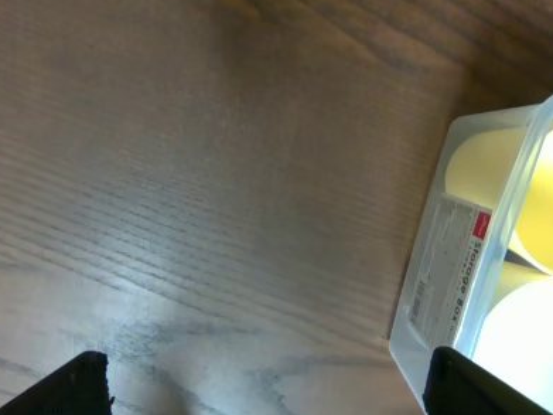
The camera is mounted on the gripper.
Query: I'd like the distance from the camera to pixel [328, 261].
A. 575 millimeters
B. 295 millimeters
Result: B
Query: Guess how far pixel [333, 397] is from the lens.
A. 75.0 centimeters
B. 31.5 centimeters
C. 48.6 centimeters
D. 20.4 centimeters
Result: B
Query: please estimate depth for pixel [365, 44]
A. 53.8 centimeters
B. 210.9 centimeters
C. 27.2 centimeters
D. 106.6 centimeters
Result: C
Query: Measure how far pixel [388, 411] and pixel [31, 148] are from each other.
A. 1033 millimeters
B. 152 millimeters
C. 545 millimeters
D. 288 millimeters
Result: D
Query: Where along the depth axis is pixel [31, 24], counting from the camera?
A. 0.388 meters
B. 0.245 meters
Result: B
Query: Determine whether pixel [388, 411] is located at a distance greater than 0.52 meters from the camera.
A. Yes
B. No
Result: B
